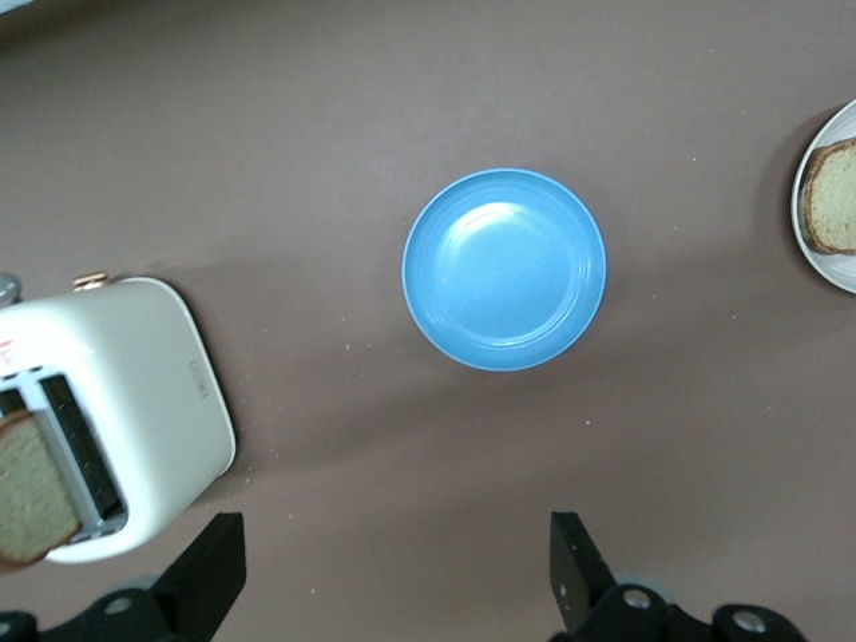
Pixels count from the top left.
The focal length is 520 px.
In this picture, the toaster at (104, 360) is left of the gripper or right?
left
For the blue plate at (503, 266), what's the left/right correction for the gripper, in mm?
right by 82
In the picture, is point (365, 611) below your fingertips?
yes
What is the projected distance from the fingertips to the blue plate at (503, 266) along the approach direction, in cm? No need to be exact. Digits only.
37
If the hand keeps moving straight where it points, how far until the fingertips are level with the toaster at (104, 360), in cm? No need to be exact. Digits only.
25
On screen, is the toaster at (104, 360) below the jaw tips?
no
